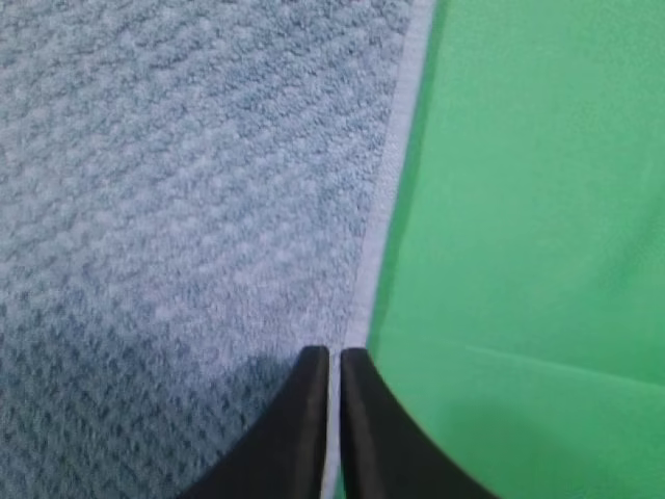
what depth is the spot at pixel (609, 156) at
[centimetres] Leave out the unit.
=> 20.1
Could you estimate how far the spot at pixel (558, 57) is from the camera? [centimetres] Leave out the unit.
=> 19.8
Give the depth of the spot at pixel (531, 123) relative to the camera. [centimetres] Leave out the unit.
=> 19.9
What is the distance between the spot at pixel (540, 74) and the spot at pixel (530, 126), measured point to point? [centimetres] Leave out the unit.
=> 1.6
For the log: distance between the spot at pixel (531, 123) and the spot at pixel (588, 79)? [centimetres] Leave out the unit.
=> 2.3
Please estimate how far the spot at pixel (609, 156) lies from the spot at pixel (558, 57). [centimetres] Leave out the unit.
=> 3.5
